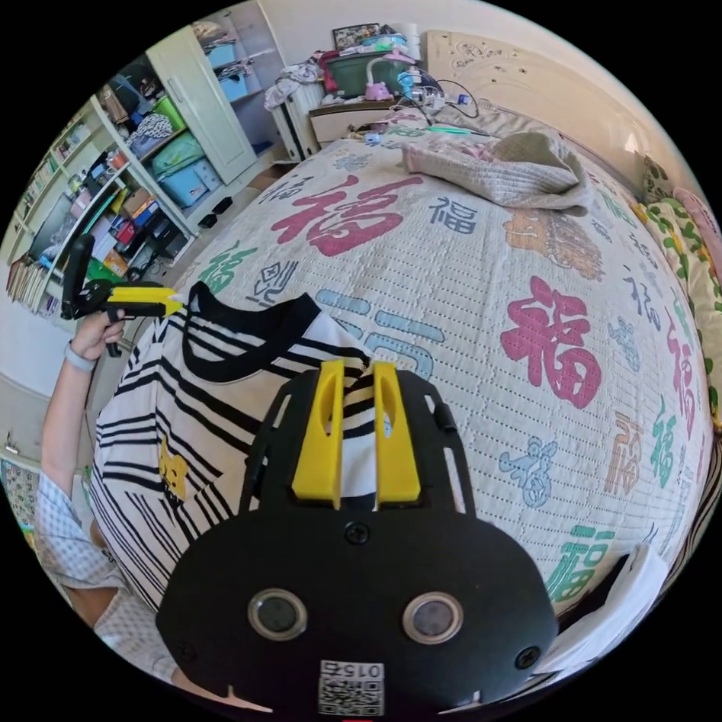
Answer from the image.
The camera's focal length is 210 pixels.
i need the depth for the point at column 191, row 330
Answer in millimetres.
229 millimetres
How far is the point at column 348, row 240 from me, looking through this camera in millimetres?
229 millimetres
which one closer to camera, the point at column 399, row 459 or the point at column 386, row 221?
the point at column 399, row 459
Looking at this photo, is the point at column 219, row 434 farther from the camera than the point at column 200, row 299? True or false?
false
